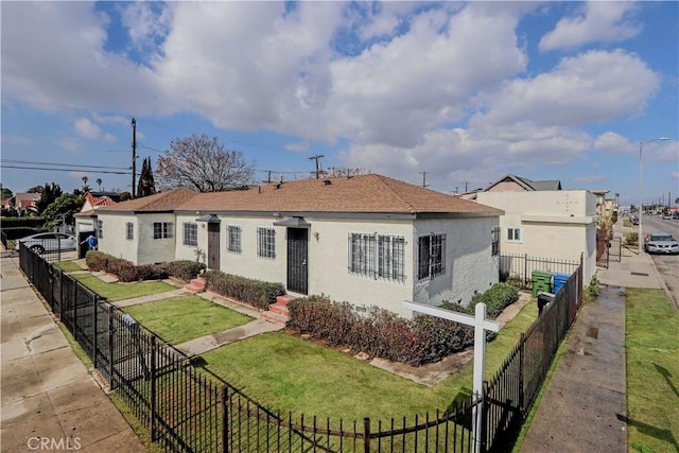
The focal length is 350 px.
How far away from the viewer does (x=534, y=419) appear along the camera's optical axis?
5.76 metres

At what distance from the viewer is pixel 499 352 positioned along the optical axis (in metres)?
8.52

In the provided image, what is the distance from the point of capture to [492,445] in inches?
188

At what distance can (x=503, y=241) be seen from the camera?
57.1 feet

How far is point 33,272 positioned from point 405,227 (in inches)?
642

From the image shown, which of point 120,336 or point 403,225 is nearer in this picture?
point 120,336

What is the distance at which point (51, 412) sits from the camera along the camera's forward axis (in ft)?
19.4

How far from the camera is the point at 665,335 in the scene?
9.49 m

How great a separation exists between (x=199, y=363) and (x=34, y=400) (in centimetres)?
280

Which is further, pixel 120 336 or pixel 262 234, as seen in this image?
pixel 262 234

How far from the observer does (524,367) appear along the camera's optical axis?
587 centimetres

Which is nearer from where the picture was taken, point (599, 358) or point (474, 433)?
point (474, 433)

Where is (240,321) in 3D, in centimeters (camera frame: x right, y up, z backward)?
(-301, -289, -1056)

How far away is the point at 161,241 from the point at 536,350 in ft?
57.3

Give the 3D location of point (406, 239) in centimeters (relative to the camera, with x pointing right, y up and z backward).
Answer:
(167, -32, -862)

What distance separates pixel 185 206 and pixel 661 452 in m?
19.2

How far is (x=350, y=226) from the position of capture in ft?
32.2

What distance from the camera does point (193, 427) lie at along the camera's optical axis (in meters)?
5.46

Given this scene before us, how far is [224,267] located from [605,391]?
13.0 m

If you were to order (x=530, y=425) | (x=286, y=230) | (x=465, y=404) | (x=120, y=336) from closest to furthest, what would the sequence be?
(x=465, y=404) < (x=530, y=425) < (x=120, y=336) < (x=286, y=230)

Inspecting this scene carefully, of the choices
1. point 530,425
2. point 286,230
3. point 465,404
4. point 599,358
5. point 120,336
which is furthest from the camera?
point 286,230

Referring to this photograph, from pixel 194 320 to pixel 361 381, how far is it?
237 inches

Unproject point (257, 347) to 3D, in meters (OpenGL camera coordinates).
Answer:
(-2.05, -3.01, -8.68)
